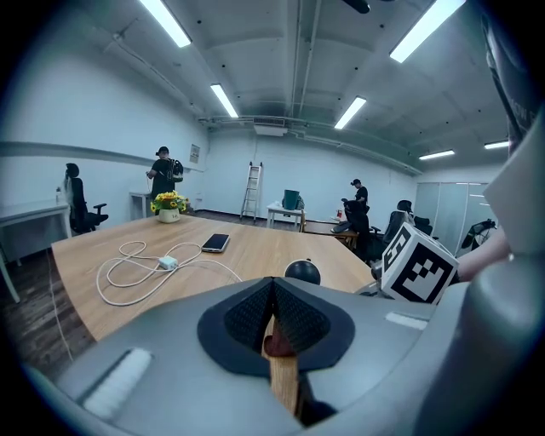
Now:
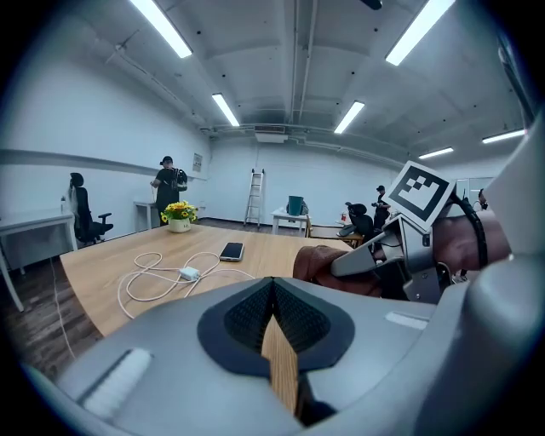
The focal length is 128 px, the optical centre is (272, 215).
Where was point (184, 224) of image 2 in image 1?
[173, 214]
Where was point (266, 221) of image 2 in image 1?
[263, 215]
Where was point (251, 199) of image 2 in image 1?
[248, 192]
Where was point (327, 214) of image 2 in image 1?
[323, 209]
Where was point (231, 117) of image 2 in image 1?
[229, 109]
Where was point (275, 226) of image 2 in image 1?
[270, 220]
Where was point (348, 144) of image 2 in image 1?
[348, 140]
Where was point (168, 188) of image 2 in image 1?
[163, 179]
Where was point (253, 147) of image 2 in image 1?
[251, 140]
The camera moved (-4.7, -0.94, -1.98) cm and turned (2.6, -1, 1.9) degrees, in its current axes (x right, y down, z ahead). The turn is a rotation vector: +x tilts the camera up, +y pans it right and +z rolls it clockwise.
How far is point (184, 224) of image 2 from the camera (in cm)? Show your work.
Match in image 1: (173, 214)
Lens distortion: too large to triangulate
Estimated depth ~ 66.4 cm
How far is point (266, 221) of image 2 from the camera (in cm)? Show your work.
Match in image 1: (263, 215)
Lens distortion: small
With the camera's turn undone = (263, 215) rotated by (-2.6, 1, -1.9) degrees = (265, 221)
Parallax in x = 265 - 266 = -1 px, too small to triangulate
Estimated depth ~ 425.2 cm
